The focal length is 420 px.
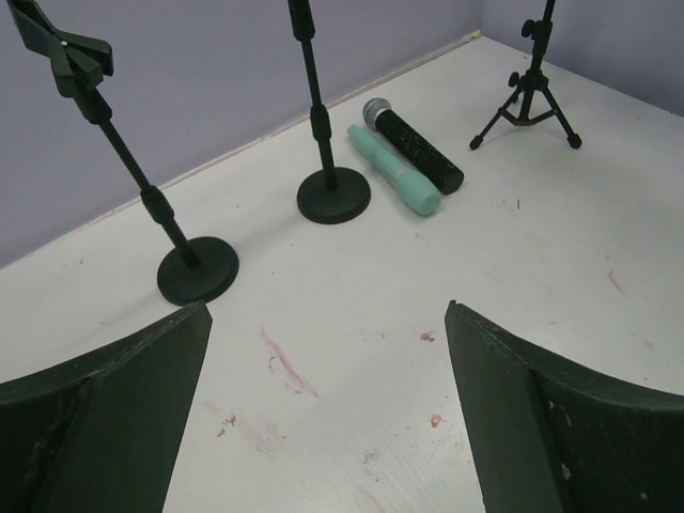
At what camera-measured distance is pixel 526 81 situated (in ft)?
1.988

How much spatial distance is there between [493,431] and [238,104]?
0.706m

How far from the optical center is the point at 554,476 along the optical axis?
7.4 cm

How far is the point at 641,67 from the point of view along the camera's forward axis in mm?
692

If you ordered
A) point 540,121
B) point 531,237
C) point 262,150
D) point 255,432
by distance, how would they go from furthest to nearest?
point 262,150 > point 540,121 > point 531,237 > point 255,432

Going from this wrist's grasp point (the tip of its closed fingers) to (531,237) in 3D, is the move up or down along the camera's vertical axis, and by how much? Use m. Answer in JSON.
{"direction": "up", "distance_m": 0.049}

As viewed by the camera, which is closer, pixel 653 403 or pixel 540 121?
pixel 653 403

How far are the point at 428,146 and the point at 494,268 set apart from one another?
217mm

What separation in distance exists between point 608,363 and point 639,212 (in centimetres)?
23.7

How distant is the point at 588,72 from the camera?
30.24 inches

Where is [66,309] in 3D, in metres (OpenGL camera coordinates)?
(-0.375, -0.064, -0.559)

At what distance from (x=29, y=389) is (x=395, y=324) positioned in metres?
0.430

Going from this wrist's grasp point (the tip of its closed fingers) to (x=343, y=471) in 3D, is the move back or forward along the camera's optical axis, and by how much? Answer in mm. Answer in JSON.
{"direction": "forward", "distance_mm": 246}

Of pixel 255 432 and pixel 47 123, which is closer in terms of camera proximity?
pixel 255 432

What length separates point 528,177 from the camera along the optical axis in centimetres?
60.6

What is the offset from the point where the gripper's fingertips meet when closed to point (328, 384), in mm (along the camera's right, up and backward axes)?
(-11, -113, -301)

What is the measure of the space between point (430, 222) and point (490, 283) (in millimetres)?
122

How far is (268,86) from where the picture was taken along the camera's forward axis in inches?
28.10

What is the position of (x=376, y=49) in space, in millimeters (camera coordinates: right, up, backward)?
(61, 406, -797)

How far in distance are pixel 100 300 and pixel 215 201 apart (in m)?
0.217

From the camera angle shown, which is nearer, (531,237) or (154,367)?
(154,367)

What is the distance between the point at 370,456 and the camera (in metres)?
0.400

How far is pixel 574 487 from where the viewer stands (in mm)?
70

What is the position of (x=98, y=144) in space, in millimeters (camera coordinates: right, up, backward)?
(-364, 173, -613)

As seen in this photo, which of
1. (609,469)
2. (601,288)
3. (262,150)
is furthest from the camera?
(262,150)

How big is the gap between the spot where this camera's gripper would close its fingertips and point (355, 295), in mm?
368

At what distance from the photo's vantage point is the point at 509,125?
2.253 feet
